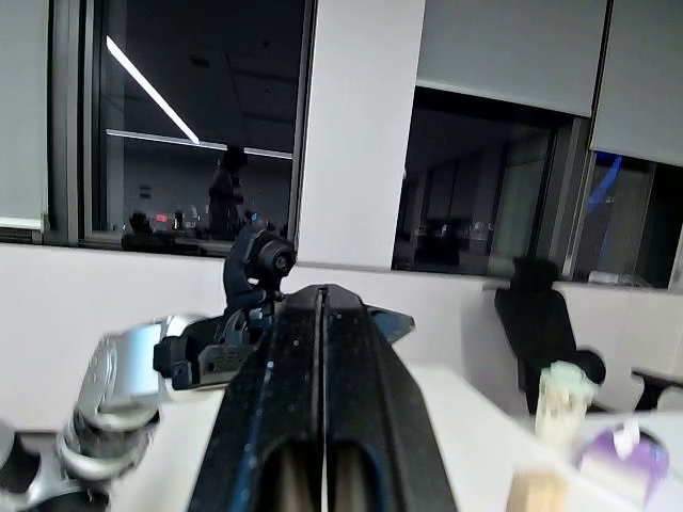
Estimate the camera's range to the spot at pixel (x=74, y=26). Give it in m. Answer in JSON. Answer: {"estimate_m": 1.265}
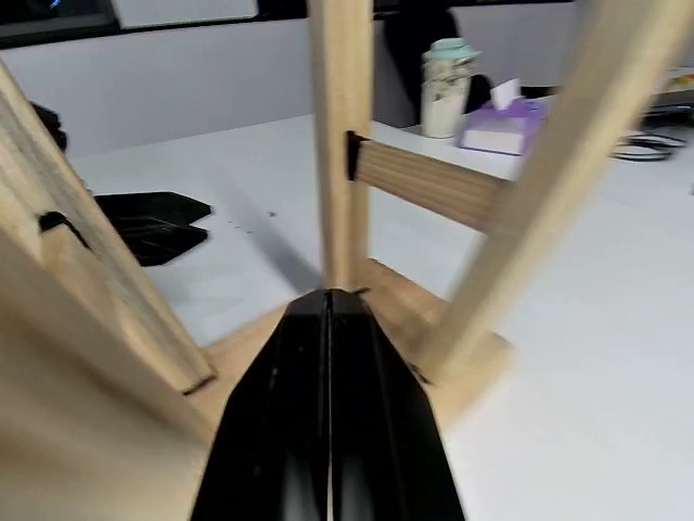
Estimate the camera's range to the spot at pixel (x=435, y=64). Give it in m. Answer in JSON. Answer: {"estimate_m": 0.568}
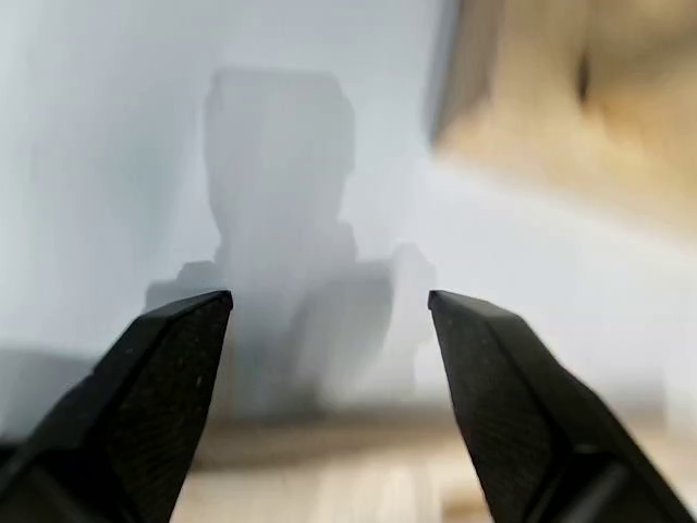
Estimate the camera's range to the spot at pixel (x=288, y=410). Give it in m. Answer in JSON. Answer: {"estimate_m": 0.105}
